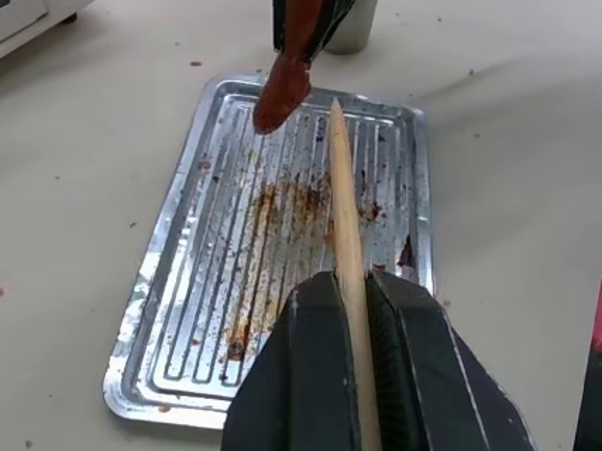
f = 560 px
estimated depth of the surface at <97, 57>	395 millimetres
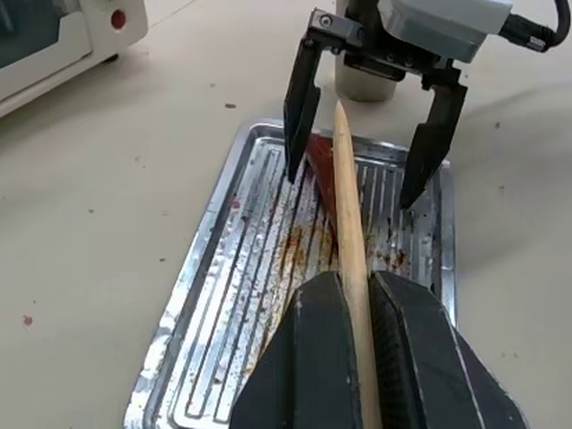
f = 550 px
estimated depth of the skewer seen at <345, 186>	135 millimetres
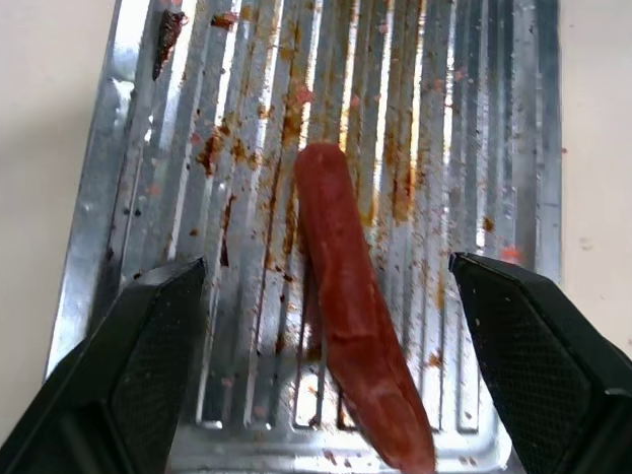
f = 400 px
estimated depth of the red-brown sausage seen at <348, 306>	118 millimetres
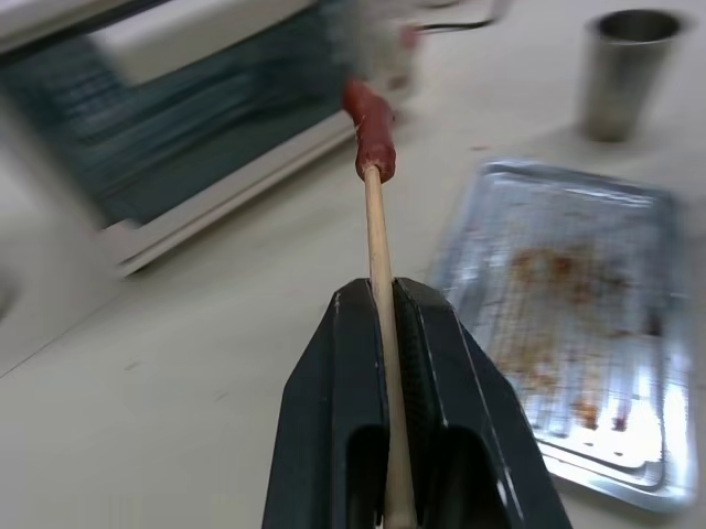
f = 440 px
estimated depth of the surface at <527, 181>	348 millimetres
